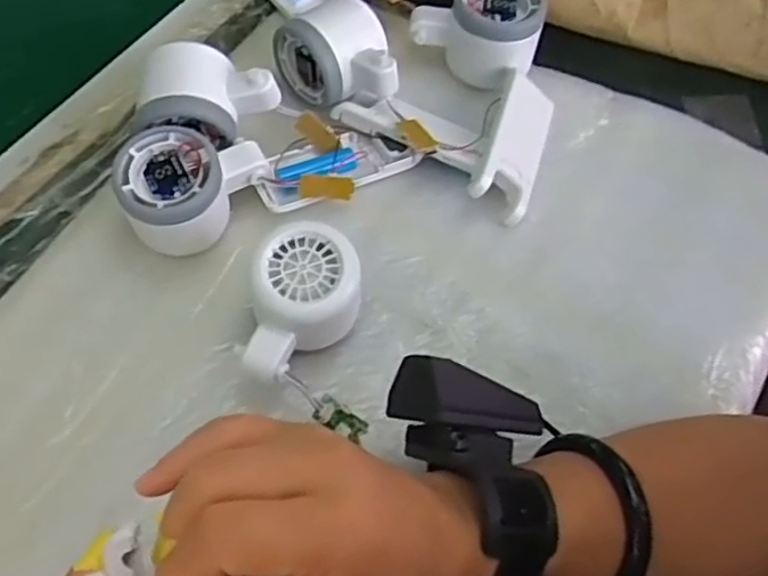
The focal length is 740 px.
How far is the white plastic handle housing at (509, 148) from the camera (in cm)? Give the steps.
Edges: (547, 97), (504, 224)
Actual size ≈ 8.2 cm
Size in pixels = √((547 − 504)² + (224 − 97)²) = 134 px
Depth = focal length × actual size ÷ size in pixels = 740 × 8.2 ÷ 134 = 45.3 cm
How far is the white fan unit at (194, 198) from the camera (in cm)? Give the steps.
Edges: (112, 172), (267, 172)
Actual size ≈ 8.8 cm
Size in pixels = 267 − 112 = 155 px
Depth = focal length × actual size ÷ size in pixels = 740 × 8.8 ÷ 155 = 42.0 cm
